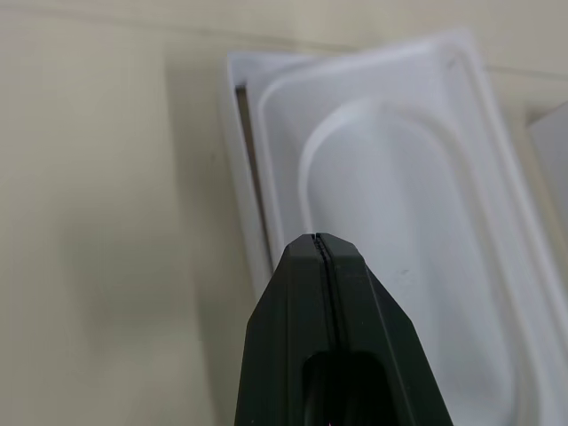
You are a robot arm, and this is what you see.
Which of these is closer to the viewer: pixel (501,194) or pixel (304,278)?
Pixel (304,278).
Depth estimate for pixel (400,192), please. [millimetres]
About 131 mm.
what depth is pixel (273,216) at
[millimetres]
About 114 mm.
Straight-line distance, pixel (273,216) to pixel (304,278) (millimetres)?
About 47 mm.
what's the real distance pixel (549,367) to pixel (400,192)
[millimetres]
About 77 mm.
